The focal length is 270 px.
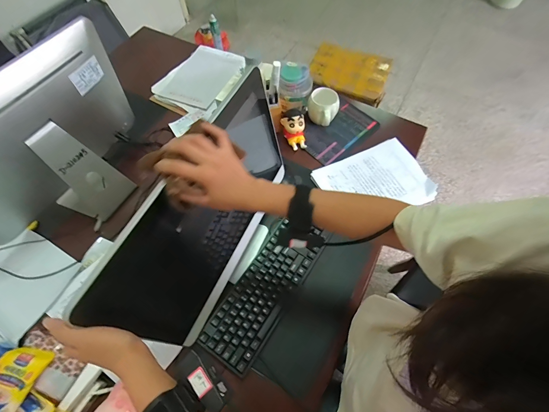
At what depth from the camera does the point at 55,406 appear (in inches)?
19.77

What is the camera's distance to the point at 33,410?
1.582ft

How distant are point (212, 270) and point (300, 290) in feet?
0.692

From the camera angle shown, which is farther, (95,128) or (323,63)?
(323,63)

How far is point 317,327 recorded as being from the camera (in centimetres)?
60.4

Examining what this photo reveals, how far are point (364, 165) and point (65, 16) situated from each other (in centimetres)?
175.1

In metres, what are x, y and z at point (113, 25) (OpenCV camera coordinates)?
(-0.955, -1.067, 1.618)

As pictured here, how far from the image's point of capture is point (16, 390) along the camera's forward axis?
0.487 m

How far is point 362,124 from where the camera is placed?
89.4 cm

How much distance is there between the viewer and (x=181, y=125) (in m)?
0.876

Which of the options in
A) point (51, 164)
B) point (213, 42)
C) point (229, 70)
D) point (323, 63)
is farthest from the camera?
point (213, 42)

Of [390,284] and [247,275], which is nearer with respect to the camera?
[247,275]

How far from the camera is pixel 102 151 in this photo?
768mm

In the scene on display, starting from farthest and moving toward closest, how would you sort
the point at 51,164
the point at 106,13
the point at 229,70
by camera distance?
the point at 106,13 > the point at 229,70 > the point at 51,164

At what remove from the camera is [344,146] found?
85.2 centimetres

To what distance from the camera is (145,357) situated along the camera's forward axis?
1.071 feet

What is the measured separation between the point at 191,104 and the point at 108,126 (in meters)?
0.260

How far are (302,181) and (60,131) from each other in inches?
22.98

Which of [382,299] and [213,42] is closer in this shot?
[382,299]

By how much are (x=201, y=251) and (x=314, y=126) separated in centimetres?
50.7

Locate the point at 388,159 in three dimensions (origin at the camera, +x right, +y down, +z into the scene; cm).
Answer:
(33.9, -13.7, 81.1)

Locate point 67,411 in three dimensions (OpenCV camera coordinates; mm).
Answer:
(-383, 382, 507)

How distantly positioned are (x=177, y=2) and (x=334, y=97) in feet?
6.549
